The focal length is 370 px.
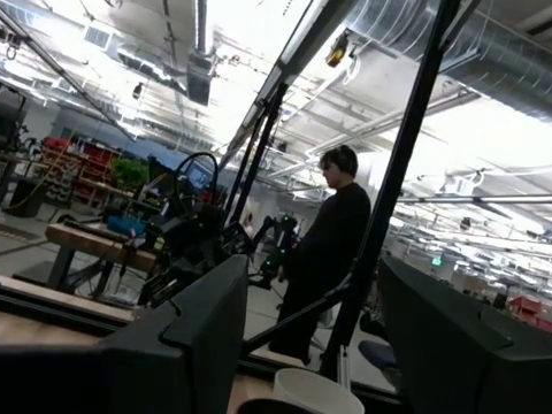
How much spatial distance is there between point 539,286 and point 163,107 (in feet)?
19.971

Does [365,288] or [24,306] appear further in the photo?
[365,288]

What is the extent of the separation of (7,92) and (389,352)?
235.24 inches

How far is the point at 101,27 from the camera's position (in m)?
5.051

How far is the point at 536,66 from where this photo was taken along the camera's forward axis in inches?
100.14

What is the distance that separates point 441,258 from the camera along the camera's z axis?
552.0 centimetres

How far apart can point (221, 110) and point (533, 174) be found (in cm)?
423.7

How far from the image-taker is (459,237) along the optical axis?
545.3cm

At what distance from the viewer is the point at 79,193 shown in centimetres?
512.2

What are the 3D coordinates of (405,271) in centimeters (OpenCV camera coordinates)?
(3.2, 1.6, 9.1)

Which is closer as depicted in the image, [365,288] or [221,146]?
[365,288]

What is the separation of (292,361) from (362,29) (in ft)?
8.047

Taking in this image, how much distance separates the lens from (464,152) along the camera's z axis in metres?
4.629

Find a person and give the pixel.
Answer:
[330,240]

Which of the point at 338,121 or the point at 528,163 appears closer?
the point at 528,163

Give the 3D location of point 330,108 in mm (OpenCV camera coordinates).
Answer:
(728, -1307, 4946)

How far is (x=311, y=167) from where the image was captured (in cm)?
563.3

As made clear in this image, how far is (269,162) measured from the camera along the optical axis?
5.709m
